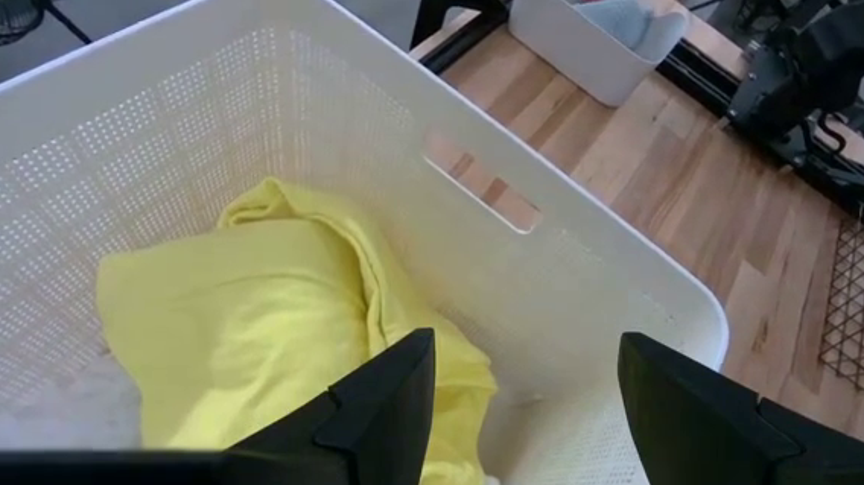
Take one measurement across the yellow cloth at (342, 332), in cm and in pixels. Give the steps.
True size ≈ 21.4 cm
Endpoints: (98, 296), (485, 354)
Size in the image = sqrt((485 - 98)^2 + (354 - 296)^2) = 391 px
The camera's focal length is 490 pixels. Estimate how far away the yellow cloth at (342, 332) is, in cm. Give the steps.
Depth = focal length * true size / size in the image = 490 * 21.4 / 391 = 26.8 cm
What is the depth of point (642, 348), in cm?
9.4
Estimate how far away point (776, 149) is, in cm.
66.8
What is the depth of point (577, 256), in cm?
27.3
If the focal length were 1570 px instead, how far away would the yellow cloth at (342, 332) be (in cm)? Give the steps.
Depth = focal length * true size / size in the image = 1570 * 21.4 / 391 = 85.9 cm
